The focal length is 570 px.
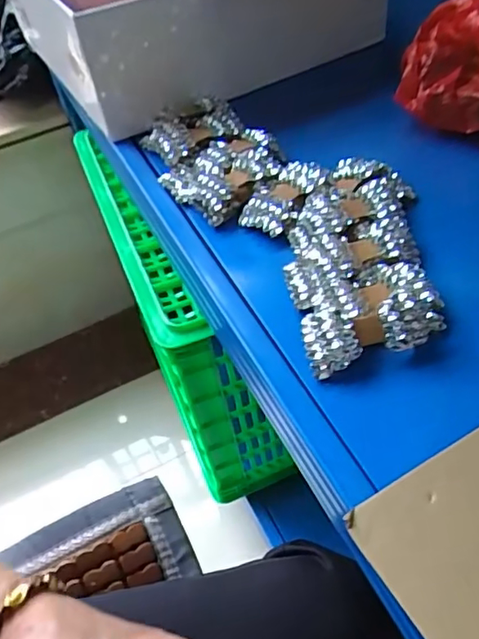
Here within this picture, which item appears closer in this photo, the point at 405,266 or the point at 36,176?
the point at 405,266

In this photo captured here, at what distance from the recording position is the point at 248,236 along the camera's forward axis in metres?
0.493

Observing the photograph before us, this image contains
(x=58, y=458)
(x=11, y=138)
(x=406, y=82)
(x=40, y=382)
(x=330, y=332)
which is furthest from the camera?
(x=40, y=382)

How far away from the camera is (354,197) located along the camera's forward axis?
480 mm

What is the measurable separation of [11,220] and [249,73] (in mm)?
592

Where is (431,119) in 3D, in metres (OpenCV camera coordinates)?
(0.184, -0.191, 0.550)

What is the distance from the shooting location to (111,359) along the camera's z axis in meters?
1.262

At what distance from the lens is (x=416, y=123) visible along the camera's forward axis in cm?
56.9

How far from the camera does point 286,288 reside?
43.9 cm

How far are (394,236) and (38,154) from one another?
77.4 centimetres

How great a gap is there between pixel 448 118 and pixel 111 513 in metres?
0.474

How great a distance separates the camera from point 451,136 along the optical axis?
1.861 ft

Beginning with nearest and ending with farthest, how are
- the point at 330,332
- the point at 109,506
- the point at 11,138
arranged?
the point at 330,332 < the point at 109,506 < the point at 11,138

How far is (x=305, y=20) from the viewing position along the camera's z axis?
0.663 metres

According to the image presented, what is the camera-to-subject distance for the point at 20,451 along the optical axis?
1141mm

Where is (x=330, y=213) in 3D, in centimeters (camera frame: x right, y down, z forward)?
(7.4, -8.6, 46.8)

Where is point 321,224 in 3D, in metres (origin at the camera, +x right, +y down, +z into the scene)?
(0.067, -0.076, 0.464)

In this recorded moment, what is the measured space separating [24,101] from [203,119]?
20.85 inches

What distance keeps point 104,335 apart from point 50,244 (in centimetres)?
23.9

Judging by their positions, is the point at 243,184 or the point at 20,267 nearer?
the point at 243,184

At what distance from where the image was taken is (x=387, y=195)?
48.3 centimetres

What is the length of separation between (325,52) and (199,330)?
1.227ft

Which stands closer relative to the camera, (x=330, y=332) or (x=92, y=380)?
(x=330, y=332)
